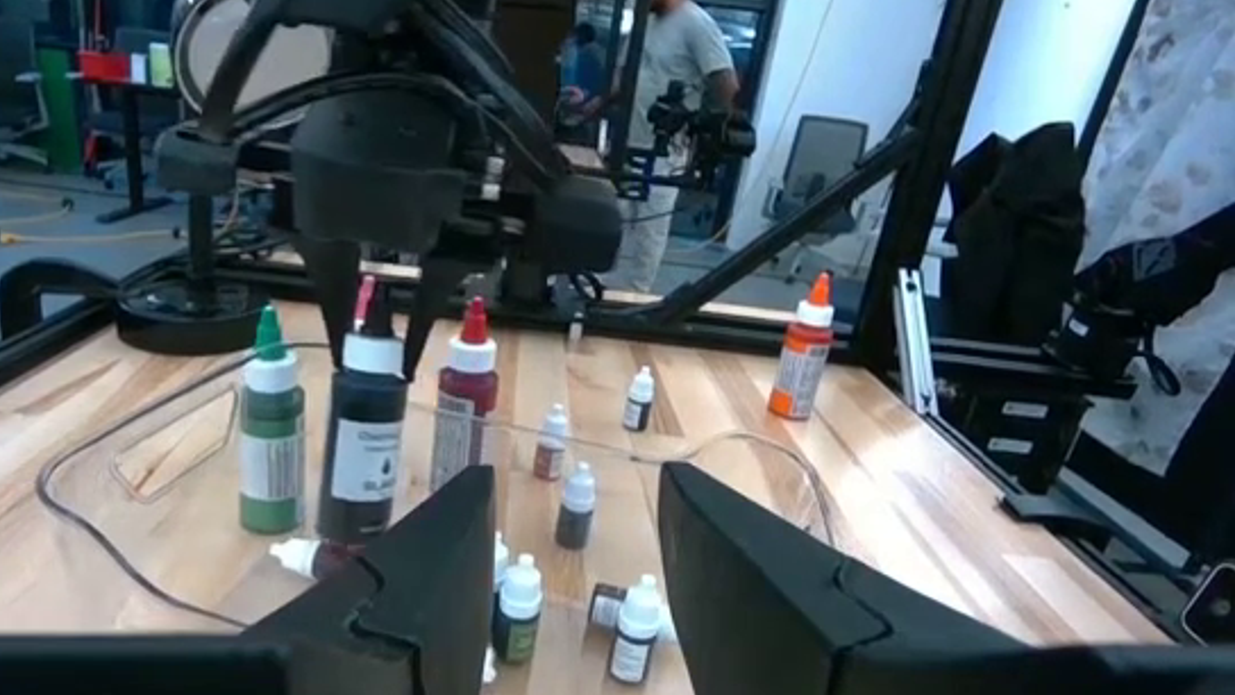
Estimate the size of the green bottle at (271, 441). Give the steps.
Real size ≈ 12.3 cm
Endpoints: (271, 305), (271, 534)
Size in pixels = 534 - 305 = 229 px
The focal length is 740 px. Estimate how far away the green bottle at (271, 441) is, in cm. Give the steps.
Distance = focal length × real size / size in pixels = 740 × 12.3 / 229 = 39.7 cm
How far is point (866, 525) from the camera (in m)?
0.479
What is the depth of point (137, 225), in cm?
390.8
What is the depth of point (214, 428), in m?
0.497
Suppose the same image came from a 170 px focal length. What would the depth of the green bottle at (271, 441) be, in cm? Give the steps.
Distance = focal length × real size / size in pixels = 170 × 12.3 / 229 = 9.1 cm
